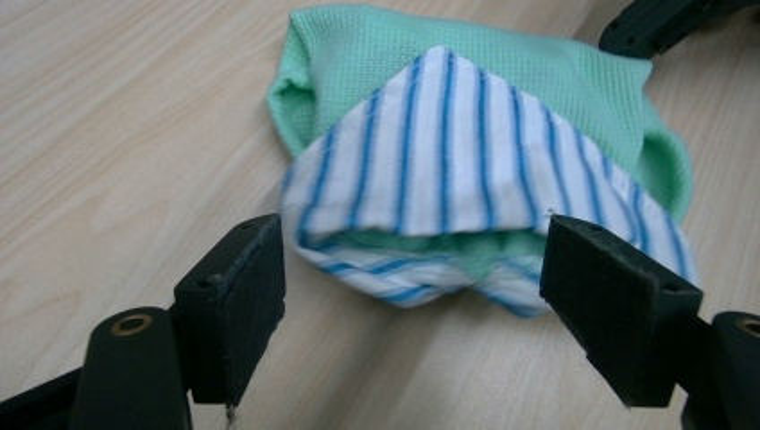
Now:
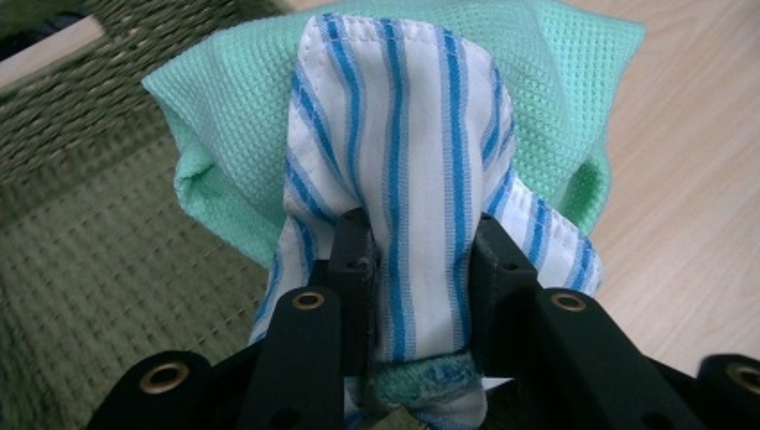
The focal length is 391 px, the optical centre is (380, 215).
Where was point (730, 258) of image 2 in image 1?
[533, 357]
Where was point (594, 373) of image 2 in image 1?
on the gripper
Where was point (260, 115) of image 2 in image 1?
moved
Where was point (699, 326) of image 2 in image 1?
out of view
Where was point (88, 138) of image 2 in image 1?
out of view
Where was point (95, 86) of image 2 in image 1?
out of view
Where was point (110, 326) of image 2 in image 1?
out of view
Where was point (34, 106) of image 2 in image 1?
out of view
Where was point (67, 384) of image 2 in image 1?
out of view
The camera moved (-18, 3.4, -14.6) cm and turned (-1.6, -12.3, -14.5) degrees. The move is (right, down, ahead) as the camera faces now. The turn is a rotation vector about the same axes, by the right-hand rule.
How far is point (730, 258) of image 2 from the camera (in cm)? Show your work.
In image 1: (533, 357)
Lens distortion: small
Without the rotation = (533, 357) rotated by (1.6, 12.3, 14.5) degrees = (591, 407)
Disparity in y = 407 - 258 = 149 px
Pixels from centre = 407 - 215 = 192 px
Depth = (focal length · move down - pixels from centre · move ahead) / disparity = (391 · 3.4 - 192 · (-14.6)) / 149 = (1329.4 - (-2803.2)) / 149 = 4132.6 / 149 = 27.7 cm
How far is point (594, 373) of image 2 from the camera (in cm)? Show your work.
In image 1: it moves with the camera, so can't triangulate
Estimated depth ≈ 5.2 cm
